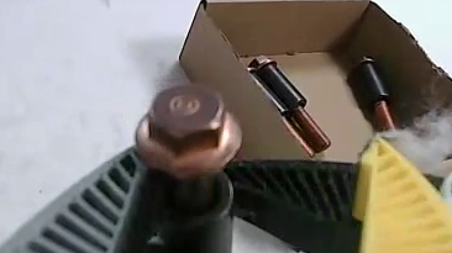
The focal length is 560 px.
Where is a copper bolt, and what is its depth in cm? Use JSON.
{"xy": [188, 136], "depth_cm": 11.0}
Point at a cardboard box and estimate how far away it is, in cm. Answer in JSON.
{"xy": [318, 37], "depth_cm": 41.0}
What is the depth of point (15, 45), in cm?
33.3
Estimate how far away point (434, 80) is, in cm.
37.4
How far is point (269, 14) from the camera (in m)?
0.369
